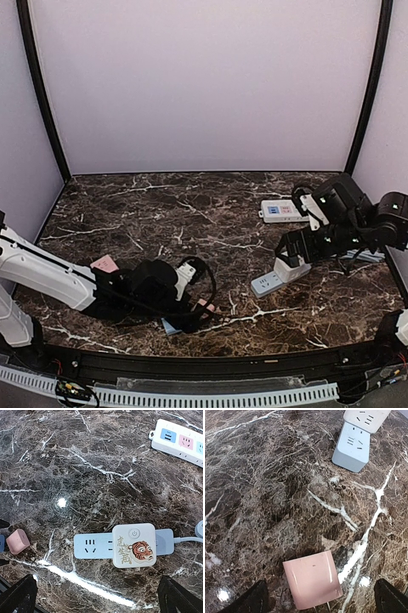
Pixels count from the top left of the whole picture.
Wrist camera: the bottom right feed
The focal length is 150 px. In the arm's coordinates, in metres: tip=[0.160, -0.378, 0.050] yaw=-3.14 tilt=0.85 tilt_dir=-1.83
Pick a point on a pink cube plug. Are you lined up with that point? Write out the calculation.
Pink cube plug: at (313, 579)
Going straight down, the gripper lands at: (318, 586)
Offset right in the picture ≈ -0.005 m
Offset up in the picture ≈ 0.006 m
Picture right, in the arm's axes = (cos(yaw), sin(yaw)) = (cos(-3.14), sin(-3.14)) = (-1.000, -0.002)
Picture up, in the arm's axes = (-sin(yaw), cos(yaw)) = (0.002, -1.000)
Move = offset right × picture right + offset up × picture up = -0.005 × (-1.000, -0.002) + 0.006 × (0.002, -1.000) = (0.005, -0.006) m
Target = tip + move = (0.160, -0.378) + (0.005, -0.006) = (0.165, -0.384) m
Length of the move = √(0.005² + (-0.006)²) = 0.008 m
Lined up (within 0.02 m)? 0.008 < 0.02, so yes
